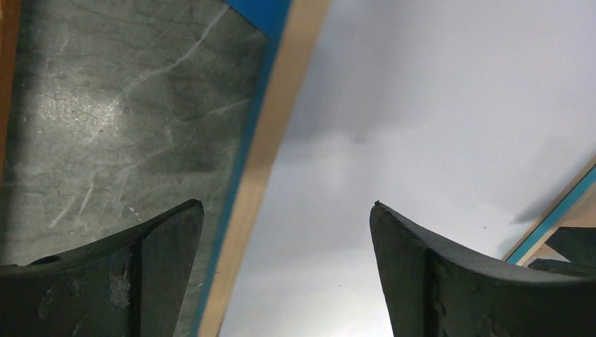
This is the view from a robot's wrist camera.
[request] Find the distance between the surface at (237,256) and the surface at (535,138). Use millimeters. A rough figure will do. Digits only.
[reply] 250
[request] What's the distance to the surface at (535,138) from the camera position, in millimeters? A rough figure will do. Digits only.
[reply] 242
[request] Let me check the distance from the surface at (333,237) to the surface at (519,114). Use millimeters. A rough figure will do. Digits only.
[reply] 165
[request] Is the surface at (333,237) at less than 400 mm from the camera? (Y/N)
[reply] Y.
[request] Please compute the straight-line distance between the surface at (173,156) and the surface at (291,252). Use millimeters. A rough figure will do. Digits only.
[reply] 113
